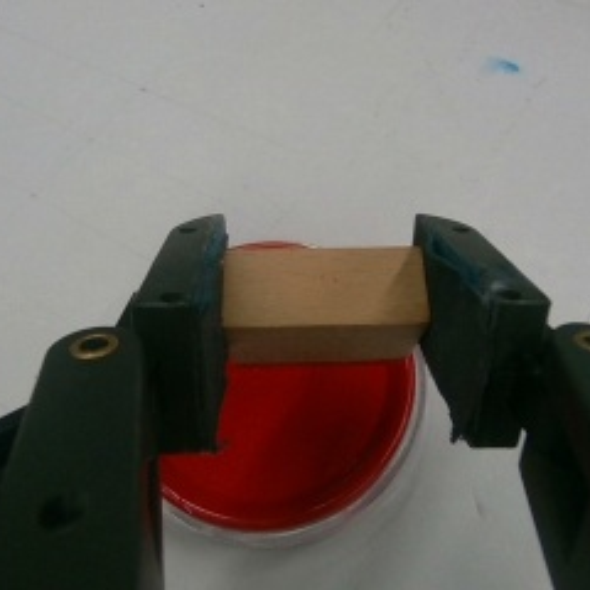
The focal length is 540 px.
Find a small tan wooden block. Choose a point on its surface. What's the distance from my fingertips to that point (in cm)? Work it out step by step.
Where the fingertips would meet: at (316, 272), depth ≈ 10.8 cm
Small tan wooden block: at (323, 303), depth ≈ 8.4 cm
Ahead = object depth − fingertip depth = 8.4 − 10.8 = -2.4 cm
Right of the fingertips ≈ 0.0 cm
Down from the fingertips ≈ 0.6 cm
Total distance = √(ahead² + right² + down²) = √((-2.4)² + 0.0² + 0.6²) = 2.5 cm
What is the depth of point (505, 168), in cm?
17.7
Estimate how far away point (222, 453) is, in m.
0.13
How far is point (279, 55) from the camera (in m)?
0.21
